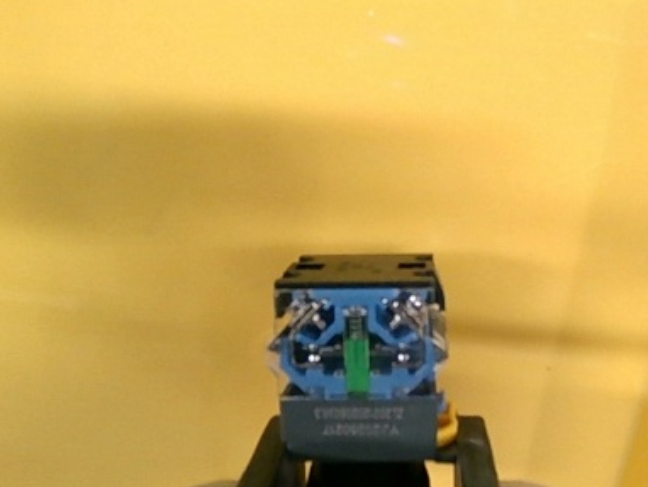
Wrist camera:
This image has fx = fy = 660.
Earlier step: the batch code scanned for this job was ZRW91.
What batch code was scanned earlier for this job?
ZRW91
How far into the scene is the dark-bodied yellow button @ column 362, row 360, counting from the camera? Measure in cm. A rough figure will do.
Approx. 14 cm
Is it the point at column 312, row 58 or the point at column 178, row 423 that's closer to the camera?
The point at column 312, row 58
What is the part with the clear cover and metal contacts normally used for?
Switching an electrical circuit
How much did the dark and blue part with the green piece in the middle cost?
I can't tell its price from the photo.
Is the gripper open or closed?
The gripper is closed on a dark and blue part.
